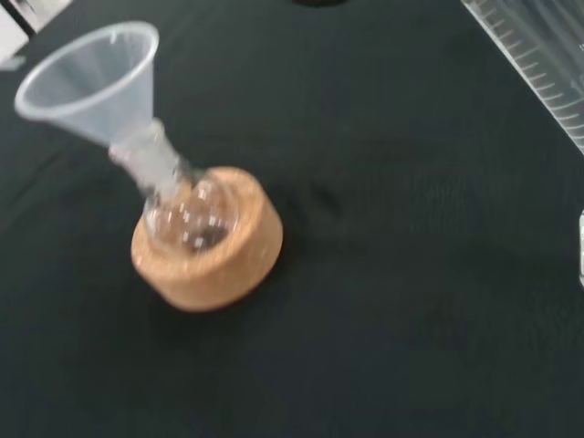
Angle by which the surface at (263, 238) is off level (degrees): 87 deg
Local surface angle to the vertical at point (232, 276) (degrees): 4 deg
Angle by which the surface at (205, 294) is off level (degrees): 88 deg
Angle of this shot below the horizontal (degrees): 44 deg
